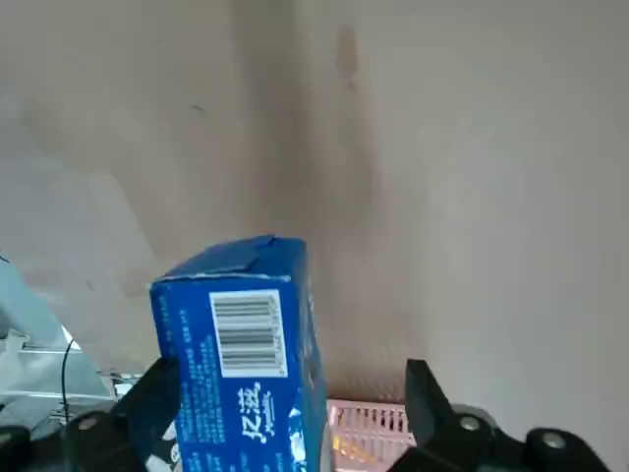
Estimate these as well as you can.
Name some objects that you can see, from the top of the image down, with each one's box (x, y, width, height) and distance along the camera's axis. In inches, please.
1. blue box: [150, 236, 183, 236]; 5.5 in
2. pink plastic basket: [327, 400, 88, 72]; 28.5 in

